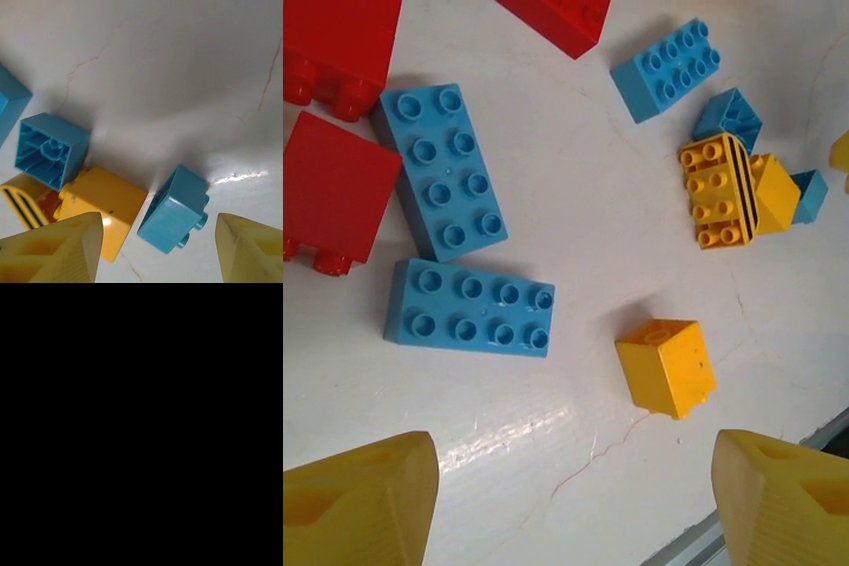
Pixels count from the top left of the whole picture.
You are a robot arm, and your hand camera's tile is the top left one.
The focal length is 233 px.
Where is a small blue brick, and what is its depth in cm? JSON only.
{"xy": [175, 207], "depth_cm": 10.5}
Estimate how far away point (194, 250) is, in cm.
15.0
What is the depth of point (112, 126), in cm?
13.4
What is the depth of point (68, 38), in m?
0.123
